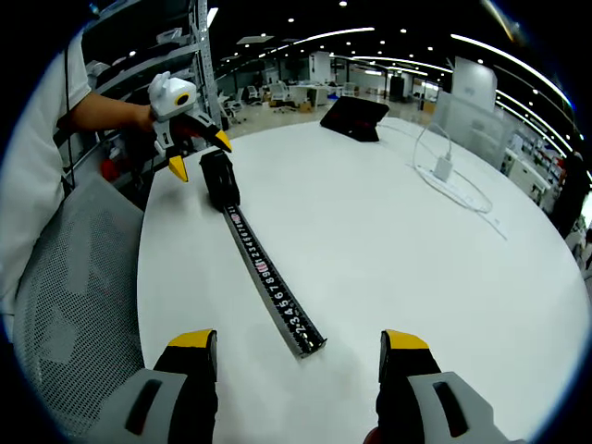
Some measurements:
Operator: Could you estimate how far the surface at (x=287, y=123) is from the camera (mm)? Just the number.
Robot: 2891
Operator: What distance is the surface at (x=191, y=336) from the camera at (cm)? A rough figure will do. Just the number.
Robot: 8
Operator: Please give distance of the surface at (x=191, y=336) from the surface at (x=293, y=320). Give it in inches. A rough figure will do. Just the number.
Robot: 4
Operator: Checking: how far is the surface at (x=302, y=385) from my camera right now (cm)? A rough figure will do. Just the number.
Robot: 13
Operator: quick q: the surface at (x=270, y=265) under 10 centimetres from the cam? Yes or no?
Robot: No
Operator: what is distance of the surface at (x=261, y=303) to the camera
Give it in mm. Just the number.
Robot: 185
